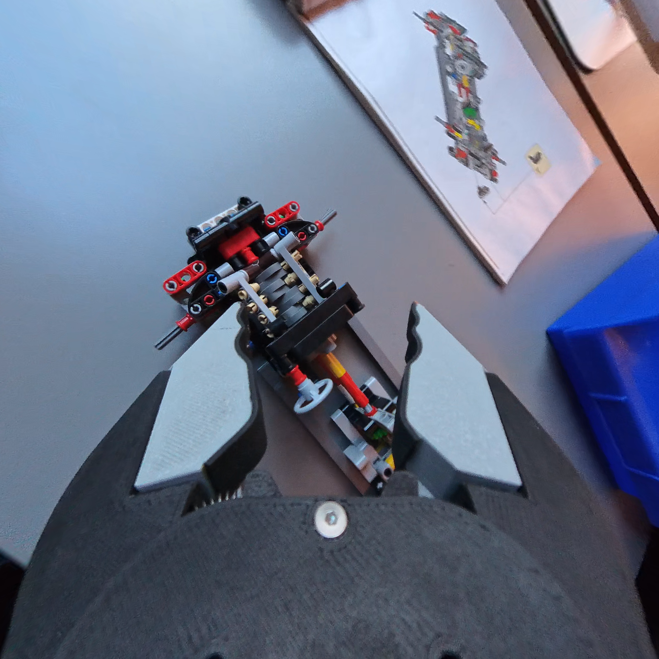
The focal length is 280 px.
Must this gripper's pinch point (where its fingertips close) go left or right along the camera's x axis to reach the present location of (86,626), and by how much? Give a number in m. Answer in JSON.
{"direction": "left", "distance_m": 0.033}

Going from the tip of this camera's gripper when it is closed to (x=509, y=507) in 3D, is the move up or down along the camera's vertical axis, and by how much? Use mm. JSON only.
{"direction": "down", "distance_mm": 50}

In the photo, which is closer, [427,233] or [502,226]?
[427,233]

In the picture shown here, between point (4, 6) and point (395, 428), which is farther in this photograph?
point (4, 6)

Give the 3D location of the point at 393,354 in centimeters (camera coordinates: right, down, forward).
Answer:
(4.8, 1.9, 20.6)

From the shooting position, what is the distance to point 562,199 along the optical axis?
10.78 inches

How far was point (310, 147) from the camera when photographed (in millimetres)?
196

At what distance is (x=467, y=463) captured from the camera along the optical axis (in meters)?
0.063

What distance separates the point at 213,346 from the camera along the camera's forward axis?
0.326ft

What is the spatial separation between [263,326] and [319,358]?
0.126 feet

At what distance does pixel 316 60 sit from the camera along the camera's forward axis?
0.202 m

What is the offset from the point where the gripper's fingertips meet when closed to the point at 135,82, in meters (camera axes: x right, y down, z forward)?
(-0.114, -0.132, 0.011)

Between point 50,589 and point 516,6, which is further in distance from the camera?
point 516,6

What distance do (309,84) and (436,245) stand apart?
0.150 m

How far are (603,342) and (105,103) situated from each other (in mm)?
363

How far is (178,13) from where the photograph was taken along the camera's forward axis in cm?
17.4

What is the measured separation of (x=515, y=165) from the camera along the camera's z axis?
0.256 m

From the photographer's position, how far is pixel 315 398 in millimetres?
139

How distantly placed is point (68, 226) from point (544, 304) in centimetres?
36.2

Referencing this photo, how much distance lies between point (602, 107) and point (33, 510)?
59.5cm

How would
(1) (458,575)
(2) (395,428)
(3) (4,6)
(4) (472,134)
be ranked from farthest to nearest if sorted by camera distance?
(4) (472,134) > (3) (4,6) > (2) (395,428) > (1) (458,575)

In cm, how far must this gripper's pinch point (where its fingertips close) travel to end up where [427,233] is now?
12.4

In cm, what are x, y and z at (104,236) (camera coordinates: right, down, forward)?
(-12.5, -5.1, 15.3)

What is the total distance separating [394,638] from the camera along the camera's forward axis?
0.124ft

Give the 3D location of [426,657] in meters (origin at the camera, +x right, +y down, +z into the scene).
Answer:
(0.013, 0.043, 0.036)

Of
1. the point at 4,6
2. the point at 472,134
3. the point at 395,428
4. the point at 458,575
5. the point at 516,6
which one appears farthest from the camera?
the point at 516,6

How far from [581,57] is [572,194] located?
0.163 metres
